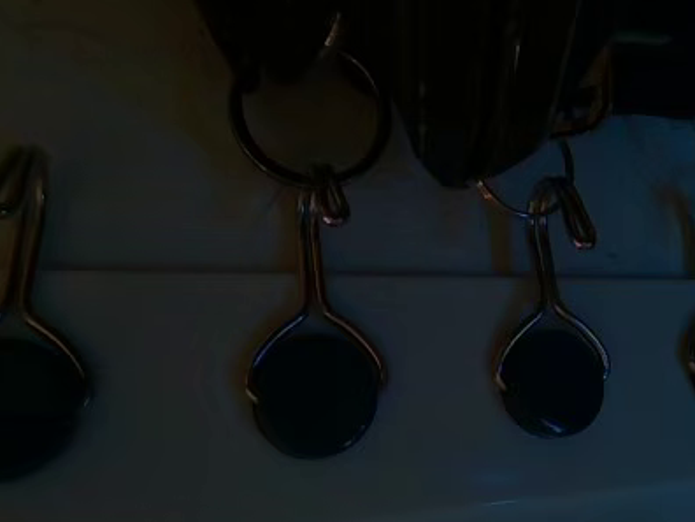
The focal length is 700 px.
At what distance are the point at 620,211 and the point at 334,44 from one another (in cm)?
6.8

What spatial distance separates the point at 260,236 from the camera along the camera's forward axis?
11.5cm

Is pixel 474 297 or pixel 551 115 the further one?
pixel 474 297

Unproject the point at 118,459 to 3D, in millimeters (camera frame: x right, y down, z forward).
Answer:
(-32, 28, 102)

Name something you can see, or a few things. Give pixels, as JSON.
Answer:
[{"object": "key ring", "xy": [376, 125]}]

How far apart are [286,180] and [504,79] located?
4.9cm

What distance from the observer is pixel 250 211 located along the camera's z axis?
0.12m

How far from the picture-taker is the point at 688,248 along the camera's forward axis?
0.462ft

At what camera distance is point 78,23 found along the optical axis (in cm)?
11.2

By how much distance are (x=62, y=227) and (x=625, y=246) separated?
0.336 feet

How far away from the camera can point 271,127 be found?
0.12 metres

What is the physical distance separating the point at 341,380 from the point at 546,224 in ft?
0.17

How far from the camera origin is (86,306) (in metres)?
0.10

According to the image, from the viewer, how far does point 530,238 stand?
0.427 feet

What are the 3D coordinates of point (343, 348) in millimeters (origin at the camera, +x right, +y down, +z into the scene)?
(-1, 14, 113)

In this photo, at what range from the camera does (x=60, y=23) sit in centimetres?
11.2

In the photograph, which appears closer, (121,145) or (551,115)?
(551,115)
